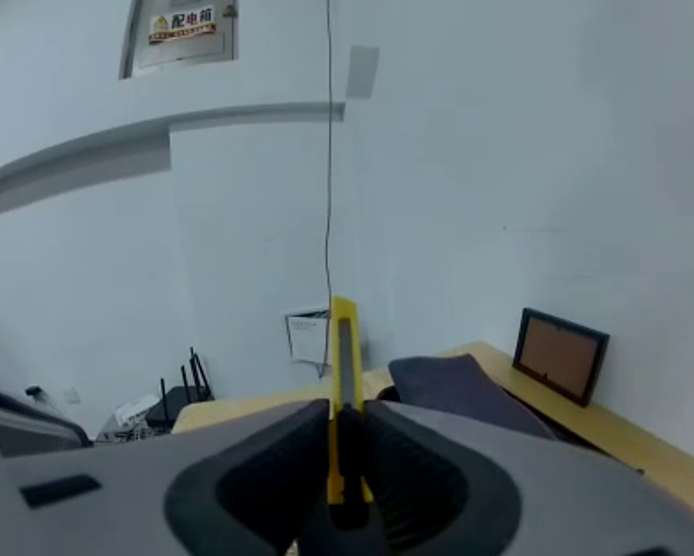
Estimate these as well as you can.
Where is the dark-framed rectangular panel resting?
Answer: On the wooden surface, near the wall
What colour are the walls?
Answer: White, slightly bluish
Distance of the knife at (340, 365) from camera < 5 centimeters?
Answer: No.
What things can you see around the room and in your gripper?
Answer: I can see a utility knife in my gripper, a router with antennas, a framed panel, a dark cushion-like item, a wooden desk and a metal panel high on the wall.
